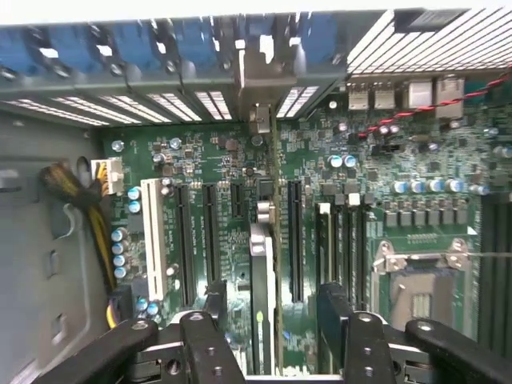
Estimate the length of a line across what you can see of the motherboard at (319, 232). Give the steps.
True size ≈ 27.2 cm
Opposite edges: (113, 252), (480, 218)
Size in pixels = √((480 - 113)² + (252 - 218)²) = 369 px
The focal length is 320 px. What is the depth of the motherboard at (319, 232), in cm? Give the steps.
Distance = focal length · true size / size in pixels = 320 · 27.2 / 369 = 23.6 cm
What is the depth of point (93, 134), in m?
0.220
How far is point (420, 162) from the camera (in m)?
0.229
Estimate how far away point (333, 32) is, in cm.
10.1
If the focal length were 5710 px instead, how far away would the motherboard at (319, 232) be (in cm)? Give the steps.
Distance = focal length · true size / size in pixels = 5710 · 27.2 / 369 = 420.9 cm
